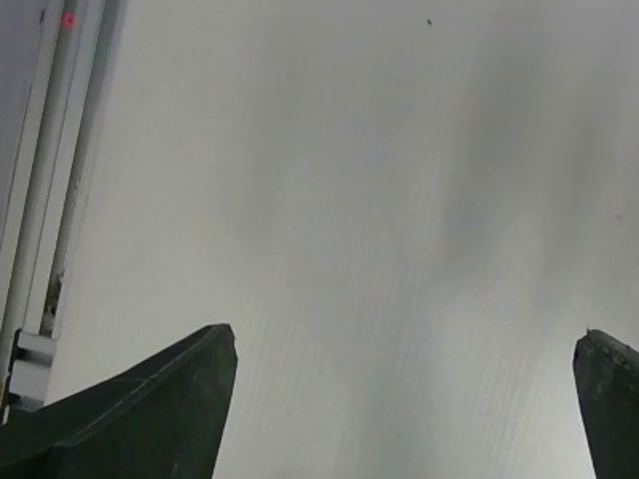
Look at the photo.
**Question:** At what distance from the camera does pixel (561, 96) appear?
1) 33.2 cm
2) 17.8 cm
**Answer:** 1

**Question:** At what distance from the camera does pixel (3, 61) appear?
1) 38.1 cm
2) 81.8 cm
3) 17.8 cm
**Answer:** 1

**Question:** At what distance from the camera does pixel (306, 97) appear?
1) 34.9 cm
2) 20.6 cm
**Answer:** 1

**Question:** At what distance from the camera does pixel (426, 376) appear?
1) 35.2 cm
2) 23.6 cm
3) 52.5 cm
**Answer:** 1

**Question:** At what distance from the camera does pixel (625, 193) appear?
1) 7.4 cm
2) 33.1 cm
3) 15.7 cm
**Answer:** 2

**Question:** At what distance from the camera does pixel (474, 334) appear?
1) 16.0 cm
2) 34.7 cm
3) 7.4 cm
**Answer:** 2

